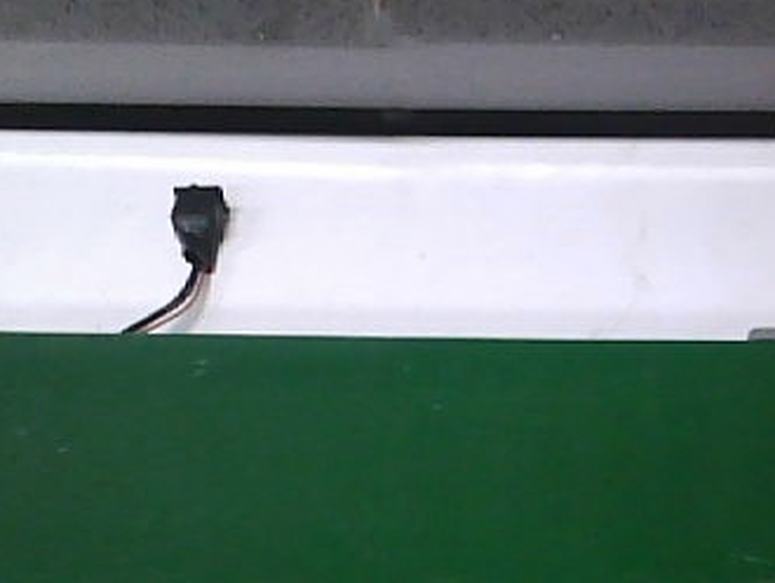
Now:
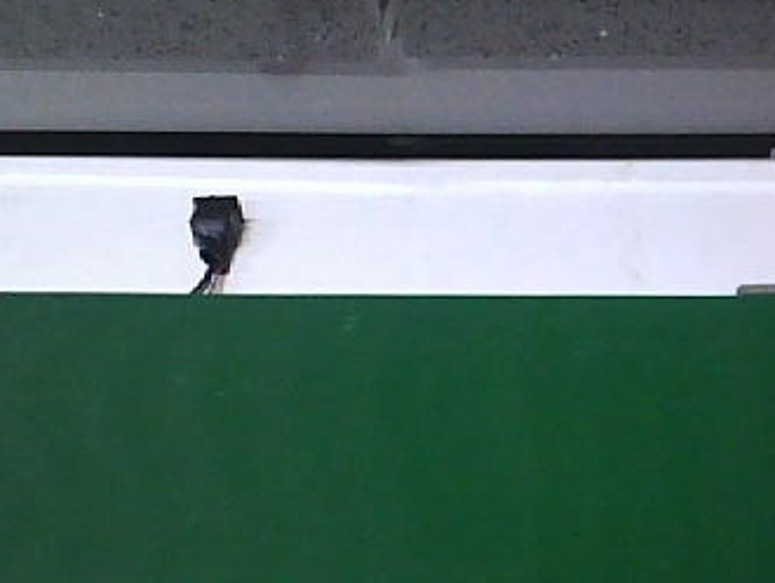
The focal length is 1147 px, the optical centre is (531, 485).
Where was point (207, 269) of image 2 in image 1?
[192, 268]
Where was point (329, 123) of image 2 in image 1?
[315, 97]
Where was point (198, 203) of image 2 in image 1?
[179, 194]
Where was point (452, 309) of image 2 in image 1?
[449, 352]
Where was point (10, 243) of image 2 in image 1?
out of view
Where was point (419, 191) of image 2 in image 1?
[412, 175]
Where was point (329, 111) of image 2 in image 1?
[315, 86]
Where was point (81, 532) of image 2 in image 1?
out of view
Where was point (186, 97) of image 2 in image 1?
[162, 70]
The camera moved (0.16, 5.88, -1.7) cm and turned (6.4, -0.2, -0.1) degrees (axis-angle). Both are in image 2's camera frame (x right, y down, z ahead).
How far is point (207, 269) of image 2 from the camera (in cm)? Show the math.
Match in image 1: (192, 268)
Lens distortion: small
Without the rotation = (192, 268) rotated by (-6.4, 0.2, 0.1) degrees = (202, 398)
Shift in y = 398 - 269 = 129 px
Pixels from centre = 398 - 485 = -87 px
Depth = (focal length × move down - pixels from centre × move ahead) / shift = (1147 × 5.88 - (-87) × (-1.7)) / 129 = (6744.36 - 147.9) / 129 = 6596.46 / 129 = 51.1 cm
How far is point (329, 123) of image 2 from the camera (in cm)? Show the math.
Match in image 1: (315, 97)
Lens distortion: small
Without the rotation = (315, 97) rotated by (-6.4, 0.2, 0.1) degrees = (326, 235)
Shift in y = 235 - 123 = 112 px
Pixels from centre = 235 - 485 = -250 px
Depth = (focal length × move down - pixels from centre × move ahead) / shift = (1147 × 5.88 - (-250) × (-1.7)) / 112 = (6744.36 - 425) / 112 = 6319.36 / 112 = 56.4 cm
